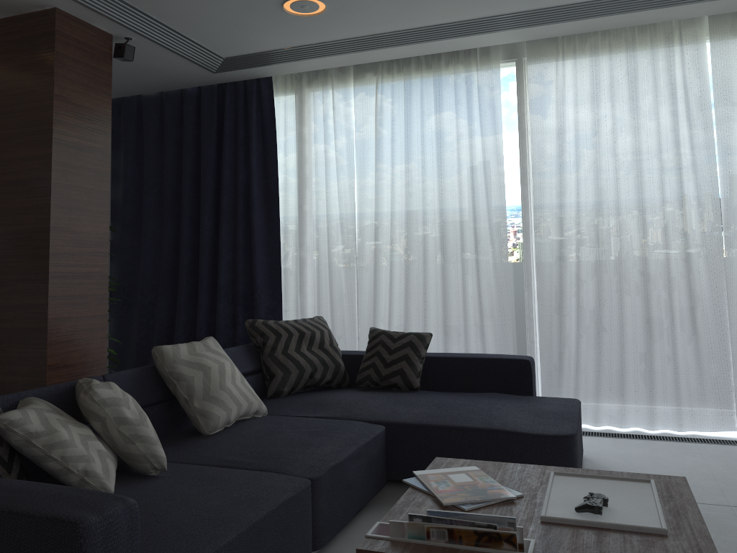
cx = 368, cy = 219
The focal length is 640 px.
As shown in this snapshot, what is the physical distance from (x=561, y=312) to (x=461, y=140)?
1358 millimetres

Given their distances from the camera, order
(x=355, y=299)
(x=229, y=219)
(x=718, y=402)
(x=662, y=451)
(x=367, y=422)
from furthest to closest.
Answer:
(x=229, y=219)
(x=355, y=299)
(x=718, y=402)
(x=662, y=451)
(x=367, y=422)

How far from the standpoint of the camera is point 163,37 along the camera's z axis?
13.5 feet

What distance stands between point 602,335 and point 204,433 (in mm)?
2564

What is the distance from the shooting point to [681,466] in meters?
3.20

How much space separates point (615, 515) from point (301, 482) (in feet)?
3.30

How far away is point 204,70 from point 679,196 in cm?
341

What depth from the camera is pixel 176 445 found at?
261cm

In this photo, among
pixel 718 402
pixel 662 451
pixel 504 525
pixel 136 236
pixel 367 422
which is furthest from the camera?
pixel 136 236

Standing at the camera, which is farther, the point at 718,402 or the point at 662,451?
the point at 718,402

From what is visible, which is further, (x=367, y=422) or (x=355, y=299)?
(x=355, y=299)

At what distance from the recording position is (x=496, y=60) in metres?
4.49

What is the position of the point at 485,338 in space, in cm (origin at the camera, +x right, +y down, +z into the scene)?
(79, 81, 431)

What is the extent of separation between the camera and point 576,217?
13.6 feet

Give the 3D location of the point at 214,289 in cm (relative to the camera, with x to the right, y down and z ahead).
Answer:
(-123, 56, 507)

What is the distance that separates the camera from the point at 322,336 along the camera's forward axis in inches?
153

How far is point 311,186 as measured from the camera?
4.93 meters

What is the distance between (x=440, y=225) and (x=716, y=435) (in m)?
2.12

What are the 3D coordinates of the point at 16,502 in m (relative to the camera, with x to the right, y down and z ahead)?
(-0.77, 0.62, 1.39)

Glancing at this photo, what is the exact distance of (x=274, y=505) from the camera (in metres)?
1.93

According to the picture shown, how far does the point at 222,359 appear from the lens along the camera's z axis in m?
3.00

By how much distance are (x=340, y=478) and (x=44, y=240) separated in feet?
7.25

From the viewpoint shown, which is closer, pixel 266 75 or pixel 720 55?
pixel 720 55
